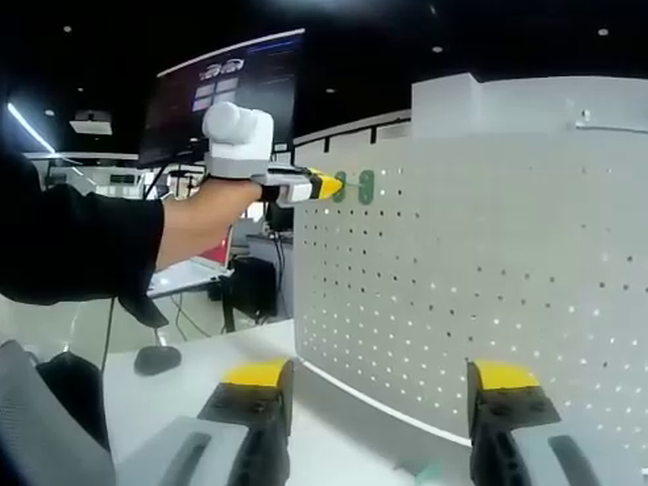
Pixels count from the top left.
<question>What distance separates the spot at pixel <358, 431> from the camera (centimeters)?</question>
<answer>Estimated at 30.7 cm.</answer>
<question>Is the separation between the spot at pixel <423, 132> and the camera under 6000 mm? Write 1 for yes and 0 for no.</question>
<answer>1</answer>
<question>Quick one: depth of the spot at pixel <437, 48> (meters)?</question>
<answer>1.999 m or so.</answer>
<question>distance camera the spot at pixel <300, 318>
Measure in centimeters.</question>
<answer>48.5 cm.</answer>
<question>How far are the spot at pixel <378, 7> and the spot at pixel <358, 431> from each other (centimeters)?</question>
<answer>The distance is about 275.0 cm.</answer>
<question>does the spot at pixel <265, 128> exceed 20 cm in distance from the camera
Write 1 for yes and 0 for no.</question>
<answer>1</answer>
